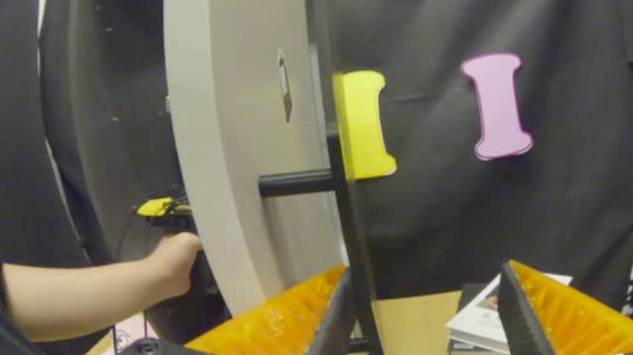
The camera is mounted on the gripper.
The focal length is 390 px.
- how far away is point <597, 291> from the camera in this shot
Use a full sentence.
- In this image, the depth of point <597, 291> is roughly 93.0 centimetres.
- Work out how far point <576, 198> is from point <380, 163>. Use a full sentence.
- The straight-line distance between point <576, 198> and point <380, 163> is 57.3 centimetres.
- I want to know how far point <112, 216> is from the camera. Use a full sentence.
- Along the camera's viewing axis, point <112, 216> is 52.8 centimetres out.
